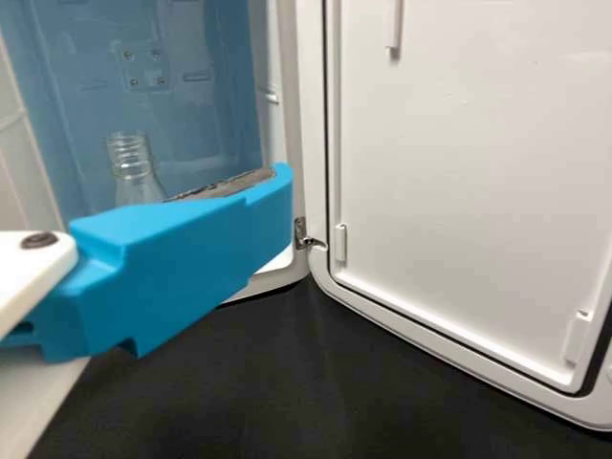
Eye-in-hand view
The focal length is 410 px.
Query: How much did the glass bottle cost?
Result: I can't tell the bottle's price from the photo.
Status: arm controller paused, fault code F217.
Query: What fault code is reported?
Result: The reported fault code is F217.
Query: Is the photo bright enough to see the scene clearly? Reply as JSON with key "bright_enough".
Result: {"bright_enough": true}
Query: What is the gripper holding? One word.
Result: Nothing
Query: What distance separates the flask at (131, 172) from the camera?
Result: Roughly 35.0 centimetres.
